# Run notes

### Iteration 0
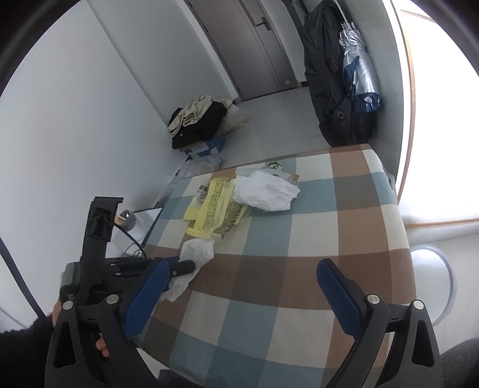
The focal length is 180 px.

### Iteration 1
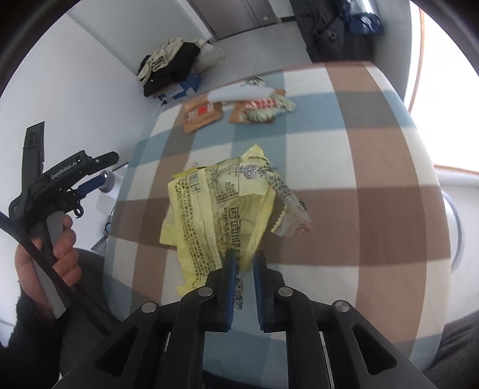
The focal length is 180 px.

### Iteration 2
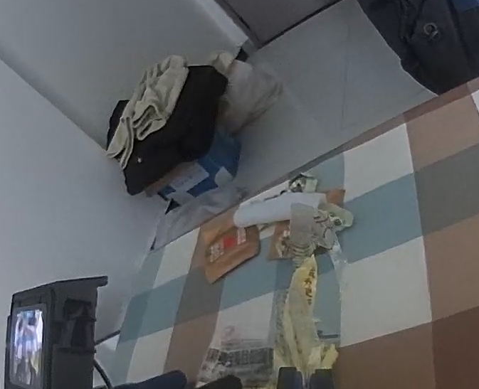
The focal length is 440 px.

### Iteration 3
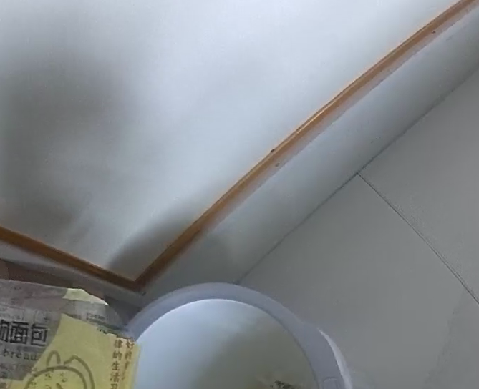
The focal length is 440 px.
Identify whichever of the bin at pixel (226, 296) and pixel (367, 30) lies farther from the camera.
I'd go with pixel (367, 30).
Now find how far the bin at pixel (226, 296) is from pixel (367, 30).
My estimate is 29.9 centimeters.
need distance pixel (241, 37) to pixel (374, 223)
Just about 27.1 centimeters.
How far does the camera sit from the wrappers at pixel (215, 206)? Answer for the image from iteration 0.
I'd say 30.0 centimeters.
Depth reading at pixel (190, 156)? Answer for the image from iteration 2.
Depth: 143.5 centimeters.
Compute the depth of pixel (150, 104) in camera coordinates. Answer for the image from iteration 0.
Maybe 112.8 centimeters.
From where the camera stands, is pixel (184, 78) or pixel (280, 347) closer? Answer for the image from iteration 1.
Pixel (280, 347) is nearer the lens.
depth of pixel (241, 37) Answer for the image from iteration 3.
The depth is 36.1 centimeters.
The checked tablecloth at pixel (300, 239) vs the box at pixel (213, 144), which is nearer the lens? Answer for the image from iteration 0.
The checked tablecloth sits closer.
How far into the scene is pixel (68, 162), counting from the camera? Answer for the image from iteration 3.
It's about 35.3 centimeters away.
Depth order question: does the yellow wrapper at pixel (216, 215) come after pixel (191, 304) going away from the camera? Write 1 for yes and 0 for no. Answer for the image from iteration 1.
1
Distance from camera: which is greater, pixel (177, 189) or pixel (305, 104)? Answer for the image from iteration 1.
Pixel (305, 104) is the farther one.
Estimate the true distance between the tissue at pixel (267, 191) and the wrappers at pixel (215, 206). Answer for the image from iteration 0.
It comes to 9.2 centimeters.
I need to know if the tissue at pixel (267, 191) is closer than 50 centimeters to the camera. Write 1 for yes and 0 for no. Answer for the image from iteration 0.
1
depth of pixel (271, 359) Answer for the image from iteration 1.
It's roughly 11.3 centimeters from the lens.
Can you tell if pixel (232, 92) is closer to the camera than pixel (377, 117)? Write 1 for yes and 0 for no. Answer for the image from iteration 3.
1
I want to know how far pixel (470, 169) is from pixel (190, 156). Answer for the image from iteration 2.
Straight line: 121.2 centimeters.
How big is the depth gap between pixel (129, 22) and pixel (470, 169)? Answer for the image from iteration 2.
Roughly 173.3 centimeters farther from the camera.
